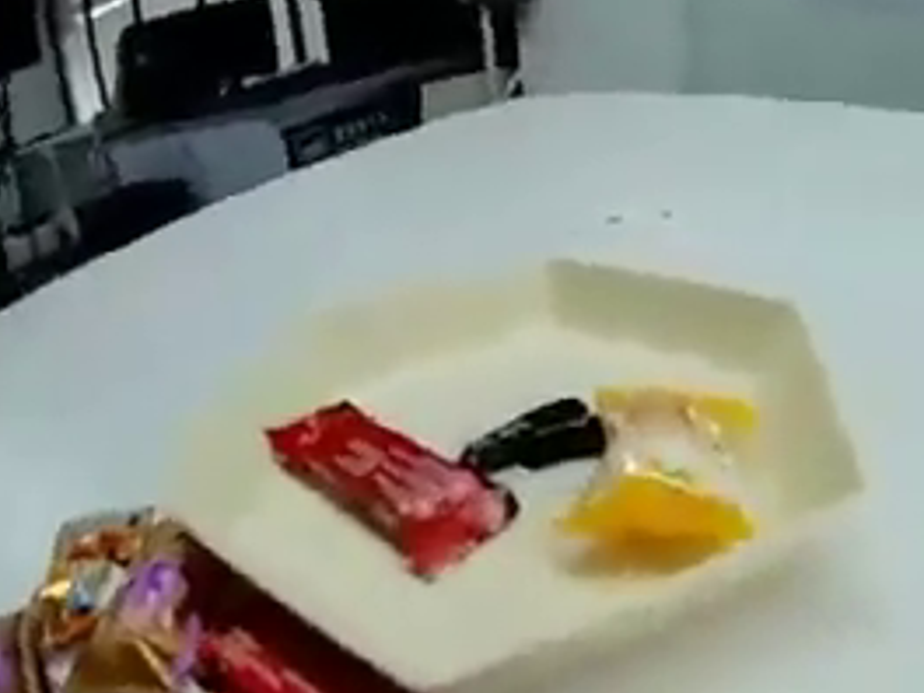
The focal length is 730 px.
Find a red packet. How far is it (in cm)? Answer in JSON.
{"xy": [425, 502], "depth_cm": 20.9}
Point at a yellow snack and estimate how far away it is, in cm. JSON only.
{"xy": [659, 505], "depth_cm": 19.3}
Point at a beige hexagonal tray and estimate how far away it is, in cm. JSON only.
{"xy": [442, 362], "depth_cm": 30.9}
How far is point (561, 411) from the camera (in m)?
0.245
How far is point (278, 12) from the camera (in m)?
3.638
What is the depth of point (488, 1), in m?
2.309
